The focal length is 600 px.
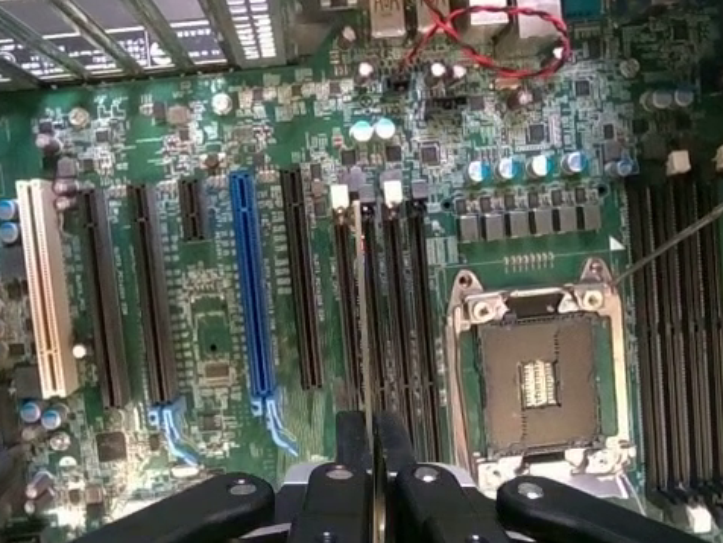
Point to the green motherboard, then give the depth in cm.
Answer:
[216, 134], 24.4 cm

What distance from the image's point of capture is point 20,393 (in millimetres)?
237

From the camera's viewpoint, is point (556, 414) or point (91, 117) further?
point (556, 414)

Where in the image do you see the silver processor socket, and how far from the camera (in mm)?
(539, 376), 262 mm

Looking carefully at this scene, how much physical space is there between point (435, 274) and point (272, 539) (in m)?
0.17

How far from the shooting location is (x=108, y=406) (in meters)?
0.24

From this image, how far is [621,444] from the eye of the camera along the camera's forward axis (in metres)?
0.27

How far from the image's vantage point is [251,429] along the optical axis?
0.25 m

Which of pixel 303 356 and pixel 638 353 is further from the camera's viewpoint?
pixel 638 353

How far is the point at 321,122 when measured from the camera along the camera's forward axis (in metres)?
0.25

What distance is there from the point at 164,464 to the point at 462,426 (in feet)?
0.42

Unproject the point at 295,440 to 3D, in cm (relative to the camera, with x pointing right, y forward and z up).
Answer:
(-2.9, 25.6, -7.2)

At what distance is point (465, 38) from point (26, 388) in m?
0.23

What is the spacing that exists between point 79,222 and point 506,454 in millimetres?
204

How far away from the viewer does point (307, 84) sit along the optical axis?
24.6 centimetres

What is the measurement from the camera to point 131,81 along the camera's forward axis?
240 millimetres

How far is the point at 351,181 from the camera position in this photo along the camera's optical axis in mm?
246

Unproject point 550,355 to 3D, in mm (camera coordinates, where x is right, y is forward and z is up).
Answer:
(81, 262, -36)
